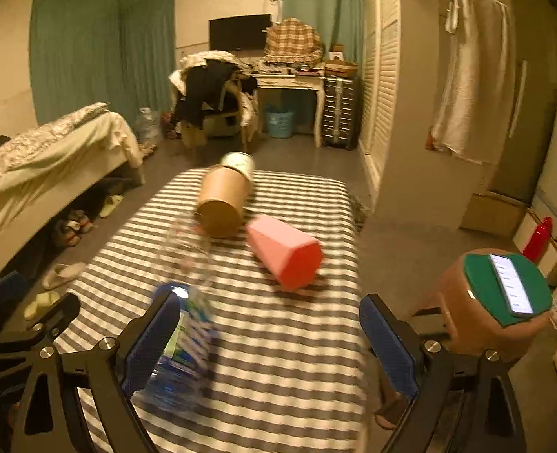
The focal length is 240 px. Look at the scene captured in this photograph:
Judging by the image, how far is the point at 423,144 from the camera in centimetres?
103.7

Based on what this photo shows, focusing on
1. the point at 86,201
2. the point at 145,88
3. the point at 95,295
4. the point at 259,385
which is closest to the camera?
the point at 259,385

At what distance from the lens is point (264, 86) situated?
2049mm

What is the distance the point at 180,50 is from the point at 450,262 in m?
3.55

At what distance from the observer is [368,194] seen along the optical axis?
1568mm

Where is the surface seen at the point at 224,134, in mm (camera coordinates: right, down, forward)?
(-571, -982, 2392)

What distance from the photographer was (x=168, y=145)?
2.44 meters

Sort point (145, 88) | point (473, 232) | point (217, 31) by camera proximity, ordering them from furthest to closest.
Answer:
point (145, 88) > point (217, 31) > point (473, 232)

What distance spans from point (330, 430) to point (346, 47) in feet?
9.35

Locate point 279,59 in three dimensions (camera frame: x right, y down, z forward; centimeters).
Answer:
(2.9, -170.5, 203.9)

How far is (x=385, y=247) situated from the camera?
1133 millimetres

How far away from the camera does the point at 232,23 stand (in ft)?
6.55

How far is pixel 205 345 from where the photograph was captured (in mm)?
200

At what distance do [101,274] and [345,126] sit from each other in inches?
91.13

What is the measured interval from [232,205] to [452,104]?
3.959ft

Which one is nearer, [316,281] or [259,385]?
[259,385]

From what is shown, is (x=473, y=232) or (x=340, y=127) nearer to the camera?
(x=473, y=232)

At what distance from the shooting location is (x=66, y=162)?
0.91 metres

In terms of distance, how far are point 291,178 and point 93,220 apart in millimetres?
1468

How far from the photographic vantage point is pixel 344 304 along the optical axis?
0.27 meters

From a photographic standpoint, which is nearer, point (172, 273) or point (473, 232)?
point (172, 273)

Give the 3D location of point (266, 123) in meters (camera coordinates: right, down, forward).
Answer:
(-0.134, -1.170, 2.563)

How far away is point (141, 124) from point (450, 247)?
3.12 metres
